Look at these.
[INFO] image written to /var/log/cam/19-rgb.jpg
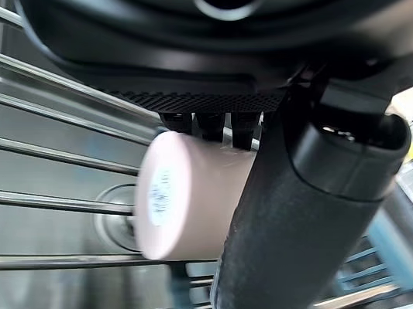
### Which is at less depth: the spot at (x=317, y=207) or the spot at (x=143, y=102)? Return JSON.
{"value": "spot at (x=317, y=207)"}

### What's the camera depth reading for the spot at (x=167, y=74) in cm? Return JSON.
{"value_cm": 5.6}

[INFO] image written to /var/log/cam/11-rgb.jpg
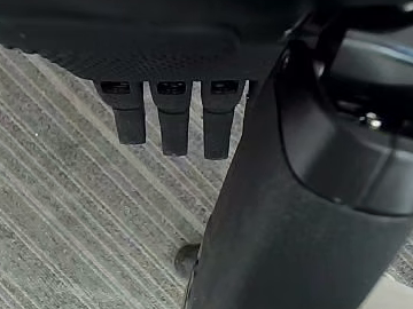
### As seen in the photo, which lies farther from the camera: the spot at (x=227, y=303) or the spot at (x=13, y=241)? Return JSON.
{"value": "spot at (x=13, y=241)"}

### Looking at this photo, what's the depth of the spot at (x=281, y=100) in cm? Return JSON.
{"value_cm": 6.0}

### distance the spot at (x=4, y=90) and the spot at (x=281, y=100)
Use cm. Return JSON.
{"value_cm": 57.2}

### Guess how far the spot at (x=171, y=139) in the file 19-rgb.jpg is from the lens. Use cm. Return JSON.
{"value_cm": 14.0}

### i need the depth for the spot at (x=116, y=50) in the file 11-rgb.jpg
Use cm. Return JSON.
{"value_cm": 6.9}

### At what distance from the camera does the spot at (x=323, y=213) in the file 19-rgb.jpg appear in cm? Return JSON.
{"value_cm": 5.8}

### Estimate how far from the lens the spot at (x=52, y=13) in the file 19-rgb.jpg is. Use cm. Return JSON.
{"value_cm": 4.7}

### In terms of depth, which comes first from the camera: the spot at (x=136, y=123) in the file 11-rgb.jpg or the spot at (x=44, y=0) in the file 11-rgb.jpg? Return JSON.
{"value": "spot at (x=44, y=0) in the file 11-rgb.jpg"}

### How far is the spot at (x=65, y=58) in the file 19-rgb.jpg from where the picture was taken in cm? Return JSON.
{"value_cm": 5.6}

